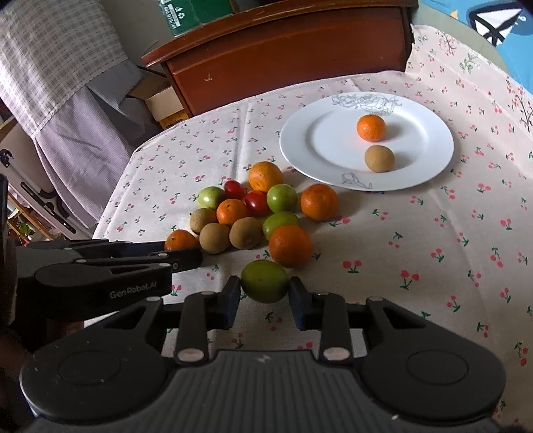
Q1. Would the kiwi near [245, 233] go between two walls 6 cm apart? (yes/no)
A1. yes

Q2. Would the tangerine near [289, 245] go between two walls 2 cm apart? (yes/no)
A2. no

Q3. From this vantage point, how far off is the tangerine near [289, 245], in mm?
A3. about 173 mm

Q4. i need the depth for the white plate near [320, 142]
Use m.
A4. about 0.274 m

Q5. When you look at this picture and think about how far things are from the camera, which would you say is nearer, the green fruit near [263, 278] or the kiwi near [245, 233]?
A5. the green fruit

